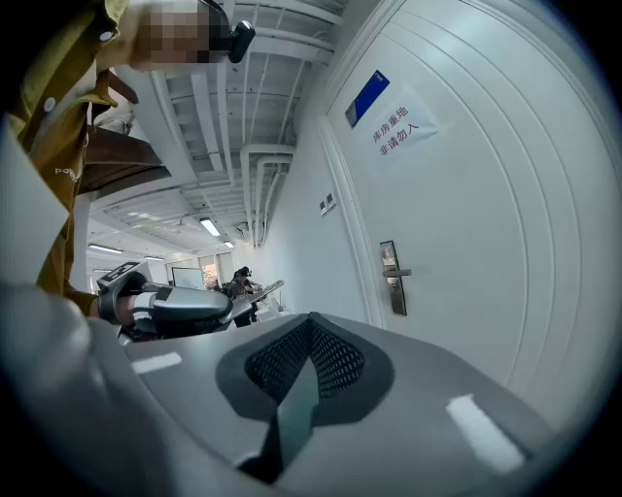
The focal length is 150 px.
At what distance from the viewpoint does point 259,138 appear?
50.85 inches

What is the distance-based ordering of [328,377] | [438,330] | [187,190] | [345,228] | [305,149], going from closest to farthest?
[328,377] < [438,330] < [345,228] < [305,149] < [187,190]

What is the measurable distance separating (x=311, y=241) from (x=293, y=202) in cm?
49.9

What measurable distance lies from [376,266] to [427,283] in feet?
0.80

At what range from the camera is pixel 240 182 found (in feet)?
5.70

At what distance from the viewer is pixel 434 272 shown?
0.40 m

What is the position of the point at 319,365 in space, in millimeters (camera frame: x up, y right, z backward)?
(-80, 5, -84)

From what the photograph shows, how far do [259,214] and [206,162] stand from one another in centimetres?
125.9

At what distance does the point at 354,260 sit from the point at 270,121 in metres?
1.49

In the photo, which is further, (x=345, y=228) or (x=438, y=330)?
(x=345, y=228)

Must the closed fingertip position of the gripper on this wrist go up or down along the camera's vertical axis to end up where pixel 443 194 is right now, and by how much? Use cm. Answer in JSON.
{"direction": "up", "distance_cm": 20.7}

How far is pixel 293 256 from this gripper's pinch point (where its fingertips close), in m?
1.74

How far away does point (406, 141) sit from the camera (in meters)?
0.38

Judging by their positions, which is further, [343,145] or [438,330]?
[343,145]

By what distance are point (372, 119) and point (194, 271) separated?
9.760ft

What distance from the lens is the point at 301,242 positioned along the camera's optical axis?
146.5 centimetres

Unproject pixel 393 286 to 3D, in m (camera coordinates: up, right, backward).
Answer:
(-0.167, 0.345, -0.564)

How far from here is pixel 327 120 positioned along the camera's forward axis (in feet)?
2.35

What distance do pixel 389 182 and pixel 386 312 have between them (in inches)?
22.43

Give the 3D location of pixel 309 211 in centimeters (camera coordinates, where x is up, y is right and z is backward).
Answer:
(29.8, -1.6, -117.7)

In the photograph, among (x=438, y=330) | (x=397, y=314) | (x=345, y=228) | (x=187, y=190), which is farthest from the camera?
(x=187, y=190)

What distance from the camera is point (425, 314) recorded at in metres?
0.44

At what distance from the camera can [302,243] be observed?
1.45 meters

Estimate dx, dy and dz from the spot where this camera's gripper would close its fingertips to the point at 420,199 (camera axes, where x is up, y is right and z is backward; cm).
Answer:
(21.0, 36.1, -29.5)

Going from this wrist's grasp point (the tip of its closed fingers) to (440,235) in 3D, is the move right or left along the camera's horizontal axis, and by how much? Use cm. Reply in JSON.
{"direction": "right", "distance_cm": 40.1}

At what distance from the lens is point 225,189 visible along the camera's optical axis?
1774mm

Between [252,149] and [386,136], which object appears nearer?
[386,136]
